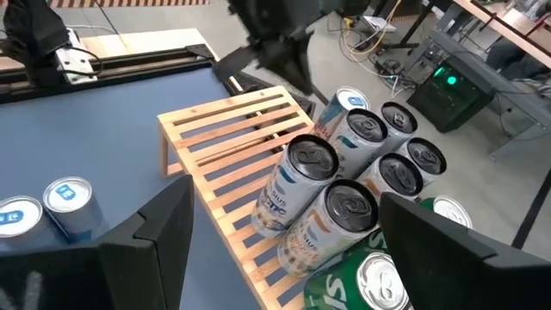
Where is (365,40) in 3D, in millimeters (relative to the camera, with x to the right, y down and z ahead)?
(920, -1244, 2959)

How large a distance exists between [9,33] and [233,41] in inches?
79.18

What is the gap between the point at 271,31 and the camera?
317 mm

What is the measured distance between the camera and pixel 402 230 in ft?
0.299

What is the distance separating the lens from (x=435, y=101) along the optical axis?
2.462 metres

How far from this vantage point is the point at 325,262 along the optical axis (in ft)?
0.987

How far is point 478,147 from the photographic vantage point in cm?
249.8

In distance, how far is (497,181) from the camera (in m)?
2.277

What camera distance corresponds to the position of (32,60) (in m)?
0.510

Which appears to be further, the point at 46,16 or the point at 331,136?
the point at 46,16

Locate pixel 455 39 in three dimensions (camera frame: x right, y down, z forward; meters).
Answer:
(1.589, -1.061, 2.489)

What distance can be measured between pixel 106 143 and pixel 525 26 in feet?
9.502

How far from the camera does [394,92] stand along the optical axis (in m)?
2.644

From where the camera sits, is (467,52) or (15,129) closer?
(15,129)

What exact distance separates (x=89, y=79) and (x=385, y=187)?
0.639 meters

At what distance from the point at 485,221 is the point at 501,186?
539mm

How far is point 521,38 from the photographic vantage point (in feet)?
6.543

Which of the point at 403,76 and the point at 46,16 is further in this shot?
the point at 403,76

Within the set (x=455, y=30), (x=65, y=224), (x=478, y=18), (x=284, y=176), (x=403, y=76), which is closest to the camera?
(x=284, y=176)

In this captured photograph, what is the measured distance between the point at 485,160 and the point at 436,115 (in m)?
0.569

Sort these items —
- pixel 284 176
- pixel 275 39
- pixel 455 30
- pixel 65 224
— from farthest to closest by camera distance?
pixel 455 30 → pixel 65 224 → pixel 275 39 → pixel 284 176

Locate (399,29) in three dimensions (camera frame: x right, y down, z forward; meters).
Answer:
(1.408, -1.492, 3.250)

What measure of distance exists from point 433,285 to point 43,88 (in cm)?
72.4
